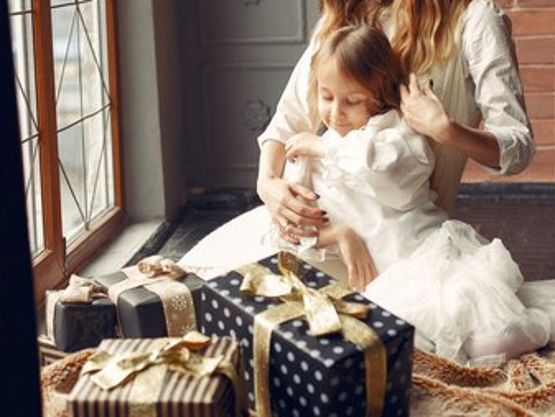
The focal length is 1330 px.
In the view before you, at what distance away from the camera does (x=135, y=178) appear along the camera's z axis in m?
4.48

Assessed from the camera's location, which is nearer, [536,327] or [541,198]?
[536,327]

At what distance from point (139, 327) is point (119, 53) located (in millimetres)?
1810

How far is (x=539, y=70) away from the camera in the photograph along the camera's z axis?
15.9 ft

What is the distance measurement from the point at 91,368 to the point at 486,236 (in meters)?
2.18

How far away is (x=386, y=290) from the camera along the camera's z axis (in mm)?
2854

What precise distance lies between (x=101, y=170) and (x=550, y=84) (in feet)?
5.55

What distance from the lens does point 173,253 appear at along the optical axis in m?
4.12

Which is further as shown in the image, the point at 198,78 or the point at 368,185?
the point at 198,78

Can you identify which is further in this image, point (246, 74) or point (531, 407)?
point (246, 74)

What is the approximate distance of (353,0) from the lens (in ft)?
10.6

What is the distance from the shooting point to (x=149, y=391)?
2.23 meters

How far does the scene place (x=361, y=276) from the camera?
2993 mm

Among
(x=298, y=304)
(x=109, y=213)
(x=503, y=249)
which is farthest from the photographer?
(x=109, y=213)

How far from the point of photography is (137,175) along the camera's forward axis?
14.7 ft

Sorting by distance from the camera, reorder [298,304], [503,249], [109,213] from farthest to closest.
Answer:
[109,213], [503,249], [298,304]

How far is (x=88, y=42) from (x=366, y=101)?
139cm

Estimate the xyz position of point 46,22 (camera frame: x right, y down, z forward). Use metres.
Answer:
(-0.61, -0.50, 3.53)

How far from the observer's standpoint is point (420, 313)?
2811 mm

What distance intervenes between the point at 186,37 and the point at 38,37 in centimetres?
132

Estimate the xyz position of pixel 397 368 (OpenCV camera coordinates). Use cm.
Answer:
(21, 29, 239)

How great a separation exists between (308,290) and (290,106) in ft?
3.06

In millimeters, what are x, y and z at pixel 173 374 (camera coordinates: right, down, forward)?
(-176, 282, 2266)
